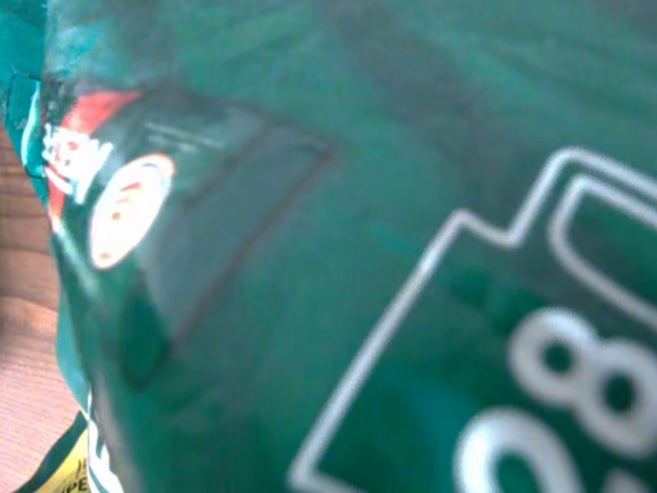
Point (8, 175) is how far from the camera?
~213mm

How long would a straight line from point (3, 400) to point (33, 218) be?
~127mm

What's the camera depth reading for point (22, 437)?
~270mm

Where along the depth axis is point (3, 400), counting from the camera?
~269mm

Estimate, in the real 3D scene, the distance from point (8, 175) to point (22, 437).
~157mm

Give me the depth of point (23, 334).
~242mm

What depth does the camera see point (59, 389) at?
~241mm

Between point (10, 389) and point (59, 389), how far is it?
~45mm

